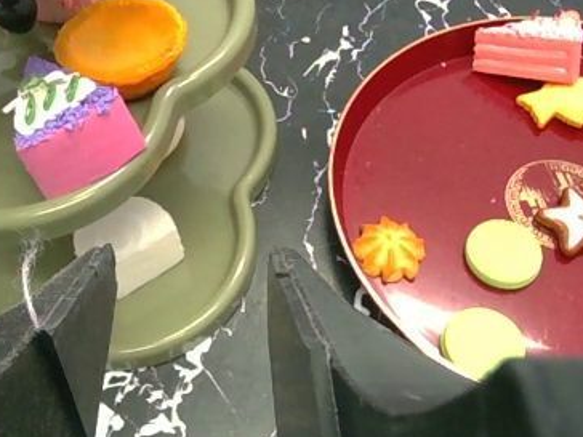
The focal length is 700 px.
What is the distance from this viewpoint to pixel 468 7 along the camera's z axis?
571 millimetres

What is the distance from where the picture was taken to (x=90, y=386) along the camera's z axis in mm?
121

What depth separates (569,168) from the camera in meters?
0.479

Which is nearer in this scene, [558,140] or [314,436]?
[314,436]

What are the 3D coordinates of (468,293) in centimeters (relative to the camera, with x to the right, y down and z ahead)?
(10.4, 4.4, 42.9)

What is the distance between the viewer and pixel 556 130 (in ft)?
1.628

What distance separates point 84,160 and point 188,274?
15.7 centimetres

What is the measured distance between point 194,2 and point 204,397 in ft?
0.711

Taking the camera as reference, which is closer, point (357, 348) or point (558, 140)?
point (357, 348)

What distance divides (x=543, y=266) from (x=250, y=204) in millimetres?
184

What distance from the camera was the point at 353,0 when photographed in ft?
1.882

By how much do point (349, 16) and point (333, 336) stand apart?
504mm

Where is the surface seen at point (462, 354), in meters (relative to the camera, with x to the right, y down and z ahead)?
(0.093, 0.075, 0.399)

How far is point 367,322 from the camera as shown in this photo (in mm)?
103

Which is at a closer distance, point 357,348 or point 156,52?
point 357,348

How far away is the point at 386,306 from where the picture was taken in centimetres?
41.7

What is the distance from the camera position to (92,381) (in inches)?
4.77

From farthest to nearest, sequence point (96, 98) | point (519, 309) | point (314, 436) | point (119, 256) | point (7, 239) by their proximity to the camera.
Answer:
point (519, 309) > point (119, 256) > point (7, 239) > point (96, 98) > point (314, 436)

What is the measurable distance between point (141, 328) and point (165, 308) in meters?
0.019

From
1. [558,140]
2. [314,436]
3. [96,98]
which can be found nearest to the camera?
[314,436]

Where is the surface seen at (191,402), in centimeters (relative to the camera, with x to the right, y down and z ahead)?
(-5.7, 10.3, 39.3)

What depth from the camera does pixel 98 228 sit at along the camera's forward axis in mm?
394

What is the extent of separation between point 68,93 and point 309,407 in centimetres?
22.5
